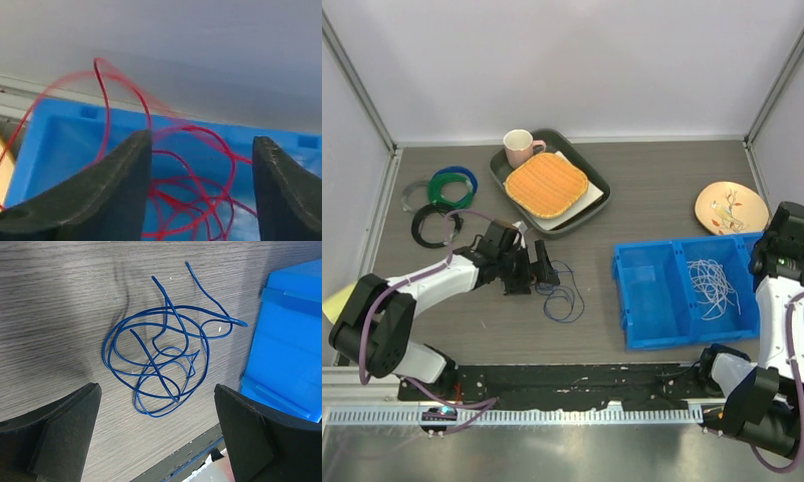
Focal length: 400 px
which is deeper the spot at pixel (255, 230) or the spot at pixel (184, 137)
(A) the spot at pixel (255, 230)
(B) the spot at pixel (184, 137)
A
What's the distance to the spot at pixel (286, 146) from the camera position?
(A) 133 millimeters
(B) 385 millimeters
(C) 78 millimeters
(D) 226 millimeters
D
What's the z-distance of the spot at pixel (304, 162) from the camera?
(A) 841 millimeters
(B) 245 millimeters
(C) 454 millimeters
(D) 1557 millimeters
B
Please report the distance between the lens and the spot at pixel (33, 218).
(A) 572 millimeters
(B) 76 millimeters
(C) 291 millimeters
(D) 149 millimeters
B
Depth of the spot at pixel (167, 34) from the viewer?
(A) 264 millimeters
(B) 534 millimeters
A
